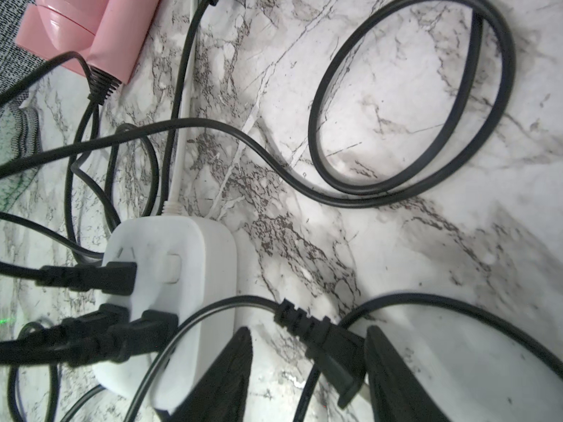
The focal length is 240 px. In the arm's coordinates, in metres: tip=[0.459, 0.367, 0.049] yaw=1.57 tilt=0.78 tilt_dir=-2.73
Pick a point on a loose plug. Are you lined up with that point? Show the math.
Loose plug: pixel (331, 355)
Going straight down, the gripper lands at: (312, 343)
Gap right in the image ≈ 0.008 m
Gap up in the image ≈ -0.003 m
Image right, in the arm's axes = (cos(yaw), sin(yaw)) = (cos(1.57), sin(1.57)) = (0.001, 1.000)
Image up, in the arm's axes = (-sin(yaw), cos(yaw)) = (-1.000, 0.001)
Move = gap right × image right + gap up × image up = 0.008 × (0.001, 1.000) + (-0.003) × (-1.000, 0.001) = (0.003, 0.008) m
New position = tip + move = (0.459, 0.367) + (0.003, 0.008) = (0.462, 0.375) m
Length of the move = √(0.003² + 0.008²) = 0.009 m
Lined up (within 0.02 m)? 0.009 < 0.02, so yes
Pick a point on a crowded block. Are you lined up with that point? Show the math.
Crowded block: pixel (168, 296)
Going straight down, the gripper lands at: (312, 343)
Gap right in the image ≈ -0.087 m
Gap up in the image ≈ 0.013 m
Image right, in the arm's axes = (cos(yaw), sin(yaw)) = (cos(1.57), sin(1.57)) = (0.001, 1.000)
Image up, in the arm's axes = (-sin(yaw), cos(yaw)) = (-1.000, 0.001)
Move = gap right × image right + gap up × image up = -0.087 × (0.001, 1.000) + 0.013 × (-1.000, 0.001) = (-0.013, -0.087) m
New position = tip + move = (0.459, 0.367) + (-0.013, -0.087) = (0.446, 0.280) m
Length of the move = √((-0.013)² + (-0.087)²) = 0.088 m
Lined up (within 0.02 m)? 0.088 ≥ 0.02, so no
